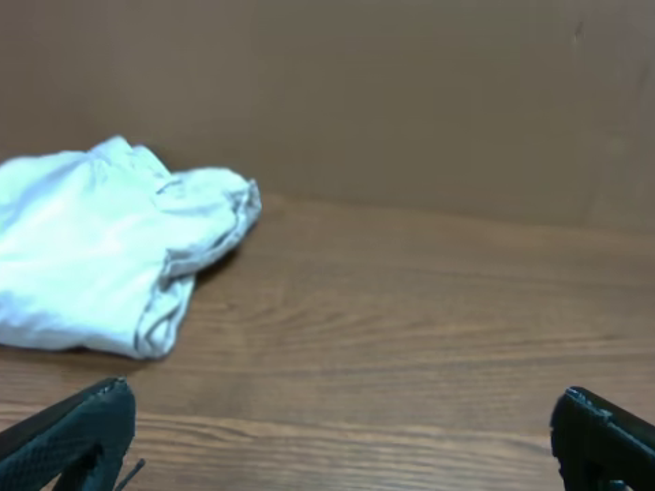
> What's the range from the camera to the spot at pixel x=283, y=183 (centimetres)? No need to be exact. Format: JSON
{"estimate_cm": 61}
> How much distance lies between the spot at pixel x=283, y=183 and the spot at pixel x=295, y=26, point to point (centimetres)? No need to be exact. Format: JSON
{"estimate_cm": 20}
> Depth to the spot at pixel x=295, y=26, please. (Unit: centimetres) No need to be exact. Format: JSON
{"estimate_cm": 50}
> Depth of the spot at pixel x=354, y=227 from the viewer (centimetres)? No need to be exact. Format: JSON
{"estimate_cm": 56}
> What's the camera's distance to the spot at pixel x=617, y=120 (centimetres)? No need to be exact. Format: JSON
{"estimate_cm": 55}
> Distance, the spot at pixel x=632, y=411 to the spot at pixel x=617, y=120 (centimetres)? No need to be exact. Format: JSON
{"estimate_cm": 39}
> Estimate how far from the lens the spot at pixel x=319, y=341 is. (Unit: centimetres) No need to be exact. Format: JSON
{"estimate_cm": 37}
